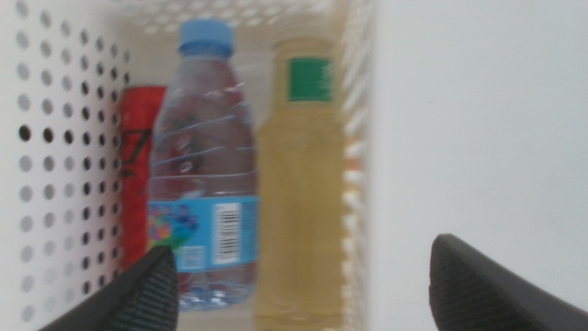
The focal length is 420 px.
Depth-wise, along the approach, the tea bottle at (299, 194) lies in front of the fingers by 125 mm.
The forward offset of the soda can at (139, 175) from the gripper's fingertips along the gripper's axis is 164 mm.
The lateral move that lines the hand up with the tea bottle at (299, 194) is 1 mm left.
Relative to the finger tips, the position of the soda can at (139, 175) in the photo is higher.
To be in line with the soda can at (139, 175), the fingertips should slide 110 mm left.
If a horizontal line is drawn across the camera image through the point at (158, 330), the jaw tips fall above it.
